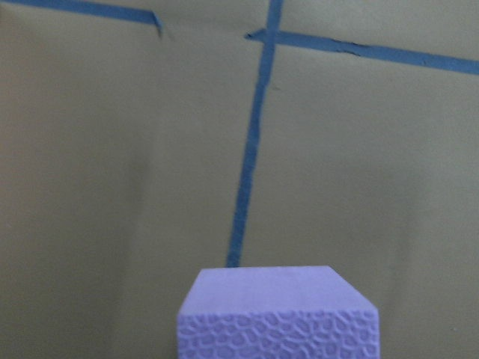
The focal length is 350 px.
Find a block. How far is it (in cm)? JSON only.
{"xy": [262, 312], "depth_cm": 11.0}
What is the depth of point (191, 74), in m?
0.262
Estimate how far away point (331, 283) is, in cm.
13.3
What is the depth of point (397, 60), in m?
0.255
